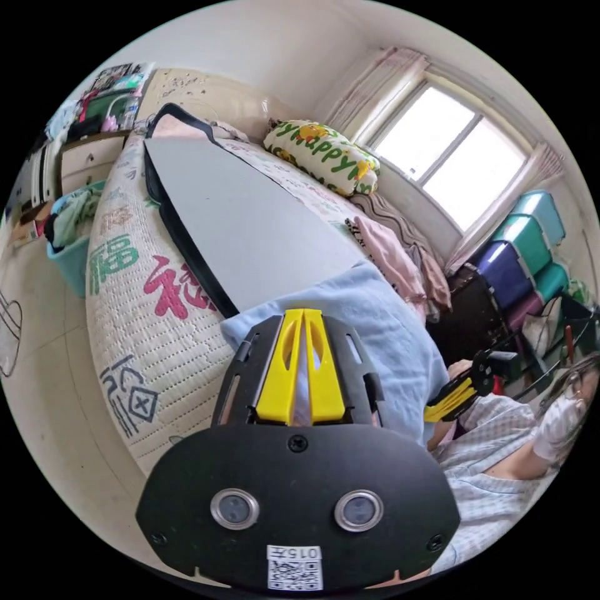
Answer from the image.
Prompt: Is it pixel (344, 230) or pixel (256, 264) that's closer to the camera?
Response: pixel (256, 264)

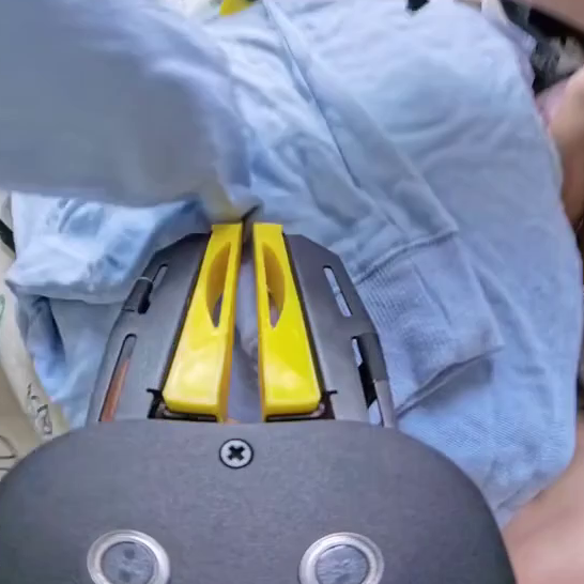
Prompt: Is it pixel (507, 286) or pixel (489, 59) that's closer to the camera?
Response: pixel (507, 286)

